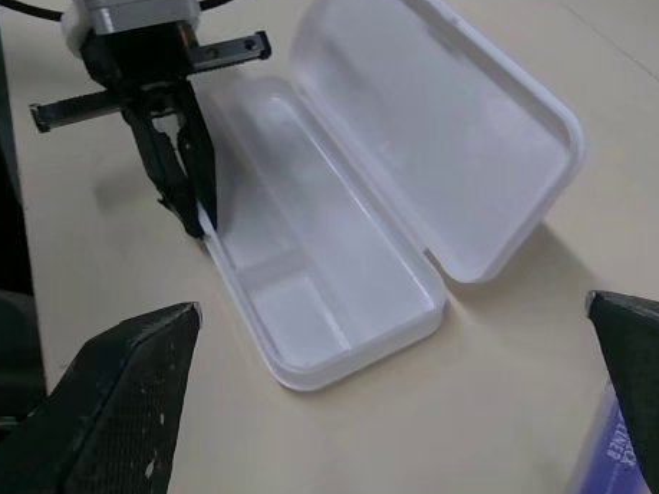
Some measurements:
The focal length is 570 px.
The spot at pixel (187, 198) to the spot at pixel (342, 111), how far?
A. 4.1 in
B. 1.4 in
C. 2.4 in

A.

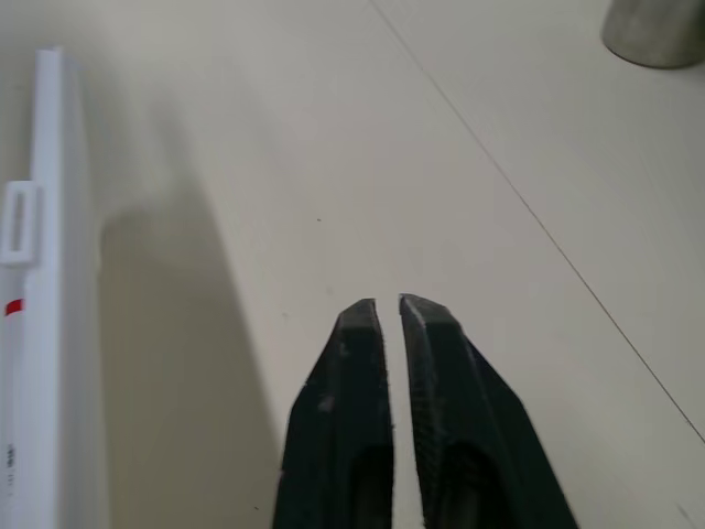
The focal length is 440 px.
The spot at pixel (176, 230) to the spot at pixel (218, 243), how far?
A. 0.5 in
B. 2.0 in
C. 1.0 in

C.

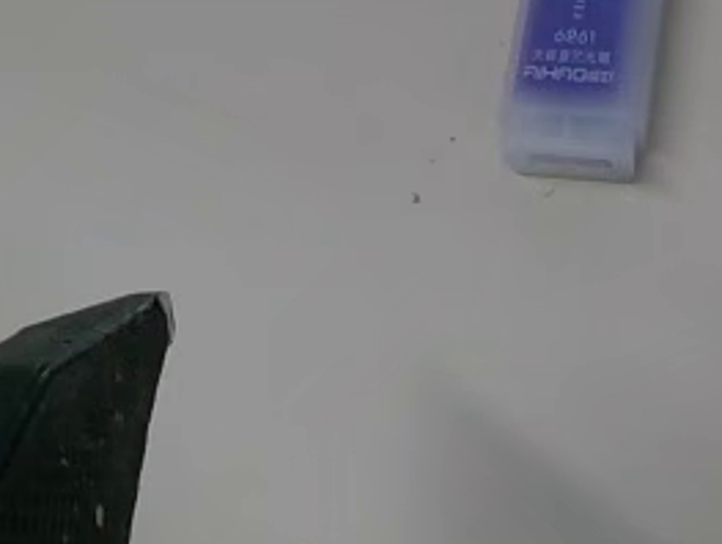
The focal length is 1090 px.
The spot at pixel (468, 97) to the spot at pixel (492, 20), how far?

0.7 in

